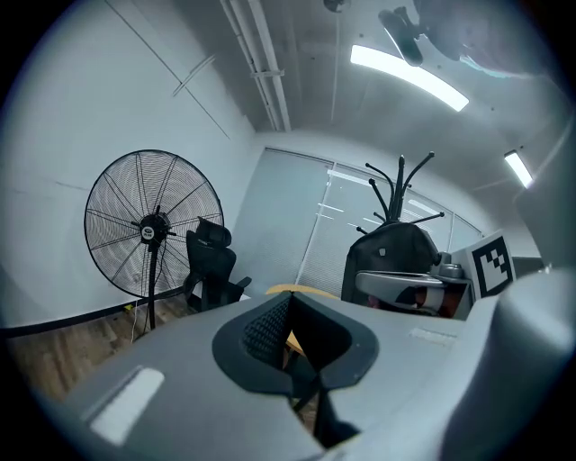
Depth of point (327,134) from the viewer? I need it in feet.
5.6ft.
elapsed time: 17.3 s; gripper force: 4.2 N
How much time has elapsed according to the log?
The elapsed time is 17.3 s.
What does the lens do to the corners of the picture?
The corners are dark and the view is curved, as with a fisheye lens.
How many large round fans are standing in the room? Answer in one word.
One
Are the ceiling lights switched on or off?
The ceiling lights are switched on.
